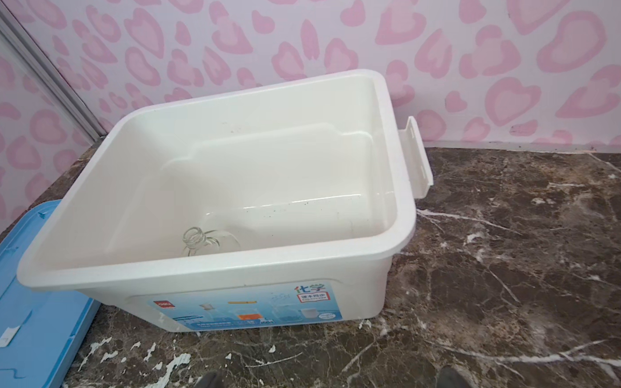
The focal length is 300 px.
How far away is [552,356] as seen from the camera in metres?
0.270

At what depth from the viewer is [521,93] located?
0.436 metres

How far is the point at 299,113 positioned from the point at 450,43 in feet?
0.785

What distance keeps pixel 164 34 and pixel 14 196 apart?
18.19 inches

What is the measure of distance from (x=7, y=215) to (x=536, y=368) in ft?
3.067

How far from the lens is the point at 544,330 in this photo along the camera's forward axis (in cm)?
28.5

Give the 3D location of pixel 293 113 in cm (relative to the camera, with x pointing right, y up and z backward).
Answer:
(-2.0, 9.3, -38.3)

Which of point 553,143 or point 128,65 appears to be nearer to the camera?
point 553,143

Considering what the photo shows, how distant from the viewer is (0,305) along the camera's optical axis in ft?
1.516

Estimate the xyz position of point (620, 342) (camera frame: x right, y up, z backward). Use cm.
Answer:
(30.3, -13.6, -26.4)

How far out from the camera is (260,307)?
0.975ft

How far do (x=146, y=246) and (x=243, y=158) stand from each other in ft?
0.524

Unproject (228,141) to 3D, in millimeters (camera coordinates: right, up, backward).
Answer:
(-108, 64, -414)

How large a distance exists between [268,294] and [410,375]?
16.5 centimetres

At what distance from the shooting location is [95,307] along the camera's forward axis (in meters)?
0.417

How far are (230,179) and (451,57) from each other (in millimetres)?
363

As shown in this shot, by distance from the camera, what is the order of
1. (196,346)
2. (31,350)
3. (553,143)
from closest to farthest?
(196,346)
(31,350)
(553,143)

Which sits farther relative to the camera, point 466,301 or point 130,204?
point 130,204

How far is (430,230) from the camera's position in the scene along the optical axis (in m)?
0.393

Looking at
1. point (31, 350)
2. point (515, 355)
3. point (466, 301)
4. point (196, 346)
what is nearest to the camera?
point (515, 355)

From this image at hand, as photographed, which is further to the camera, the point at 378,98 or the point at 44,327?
the point at 44,327

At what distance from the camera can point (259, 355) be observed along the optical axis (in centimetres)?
33.5

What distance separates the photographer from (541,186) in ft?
1.311
